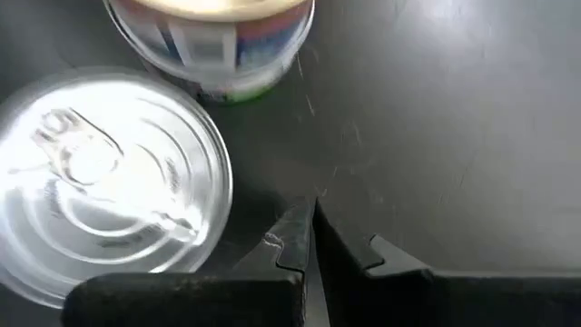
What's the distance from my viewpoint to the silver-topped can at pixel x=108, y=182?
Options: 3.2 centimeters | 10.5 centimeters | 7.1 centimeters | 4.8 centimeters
10.5 centimeters
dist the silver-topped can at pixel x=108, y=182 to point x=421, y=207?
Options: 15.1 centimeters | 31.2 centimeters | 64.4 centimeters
15.1 centimeters
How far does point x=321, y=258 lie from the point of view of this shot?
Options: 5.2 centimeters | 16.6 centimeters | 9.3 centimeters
9.3 centimeters
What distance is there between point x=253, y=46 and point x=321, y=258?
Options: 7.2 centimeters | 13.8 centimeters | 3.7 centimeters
7.2 centimeters
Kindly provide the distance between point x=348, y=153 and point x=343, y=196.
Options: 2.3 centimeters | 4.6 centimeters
2.3 centimeters
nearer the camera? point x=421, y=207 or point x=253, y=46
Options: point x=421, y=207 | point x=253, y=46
point x=253, y=46
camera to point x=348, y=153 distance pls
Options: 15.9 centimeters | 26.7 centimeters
15.9 centimeters
